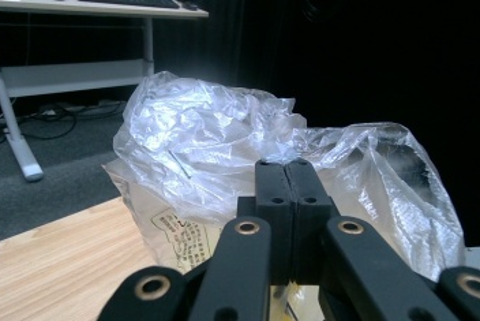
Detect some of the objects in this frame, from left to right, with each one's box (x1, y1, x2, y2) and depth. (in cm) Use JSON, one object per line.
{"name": "black cable", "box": [22, 108, 78, 141], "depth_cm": 183.7}
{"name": "black cable", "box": [75, 101, 125, 120], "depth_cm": 206.5}

